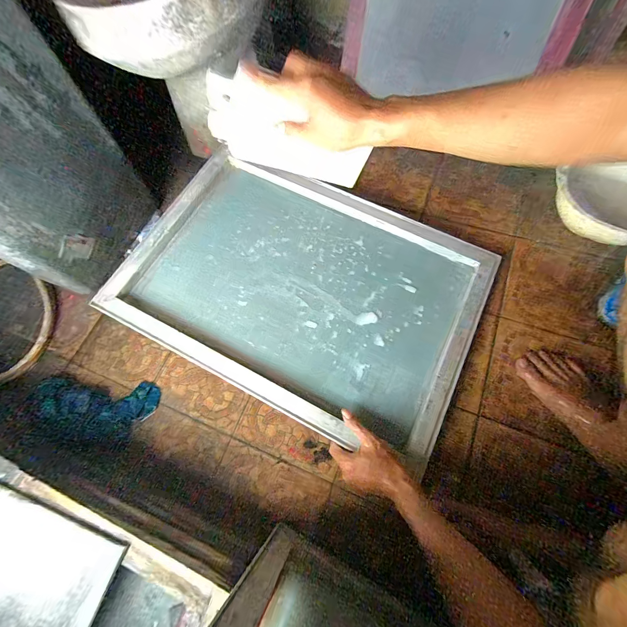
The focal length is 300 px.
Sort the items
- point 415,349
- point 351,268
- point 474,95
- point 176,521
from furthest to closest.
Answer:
point 351,268 → point 415,349 → point 176,521 → point 474,95

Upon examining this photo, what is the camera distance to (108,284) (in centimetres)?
59.4

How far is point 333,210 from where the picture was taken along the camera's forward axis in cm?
67.5

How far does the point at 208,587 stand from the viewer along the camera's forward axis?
1.170ft

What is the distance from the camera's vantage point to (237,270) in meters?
0.634

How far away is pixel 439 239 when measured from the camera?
0.618 metres

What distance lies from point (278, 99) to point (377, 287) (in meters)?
0.362

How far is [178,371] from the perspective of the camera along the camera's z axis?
2.021 ft

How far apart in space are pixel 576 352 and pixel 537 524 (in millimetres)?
299

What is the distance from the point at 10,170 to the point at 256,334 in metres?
0.471

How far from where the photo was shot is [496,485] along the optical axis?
46.0 centimetres

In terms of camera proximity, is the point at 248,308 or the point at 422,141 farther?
the point at 248,308

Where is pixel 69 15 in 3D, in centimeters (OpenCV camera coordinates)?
(-40.7, -49.5, 50.3)

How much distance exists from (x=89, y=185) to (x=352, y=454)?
2.304ft

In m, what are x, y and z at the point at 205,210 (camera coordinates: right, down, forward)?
(-0.243, -0.233, 0.682)

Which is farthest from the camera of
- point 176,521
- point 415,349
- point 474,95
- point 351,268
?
point 351,268

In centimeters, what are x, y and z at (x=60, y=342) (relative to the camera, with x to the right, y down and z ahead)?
(-56.2, 6.4, 67.2)

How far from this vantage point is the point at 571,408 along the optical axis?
487 mm

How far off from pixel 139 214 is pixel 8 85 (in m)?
0.282

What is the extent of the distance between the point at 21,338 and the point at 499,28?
1.231m

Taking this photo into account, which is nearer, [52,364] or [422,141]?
[422,141]

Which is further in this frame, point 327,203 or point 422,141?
point 327,203

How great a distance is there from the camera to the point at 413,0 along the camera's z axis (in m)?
0.774
